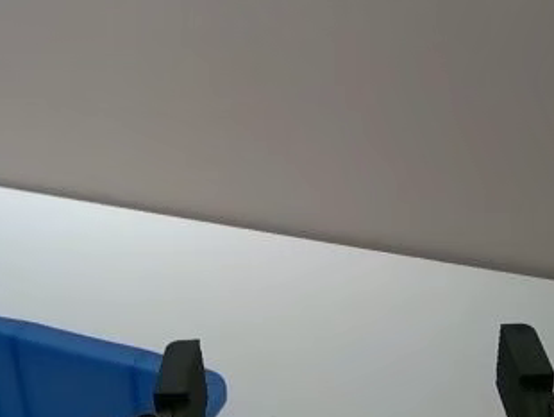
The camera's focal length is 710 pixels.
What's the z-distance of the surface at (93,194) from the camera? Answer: 71.0cm.
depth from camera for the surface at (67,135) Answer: 69.2cm.
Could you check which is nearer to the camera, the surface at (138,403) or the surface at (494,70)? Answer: The surface at (138,403).
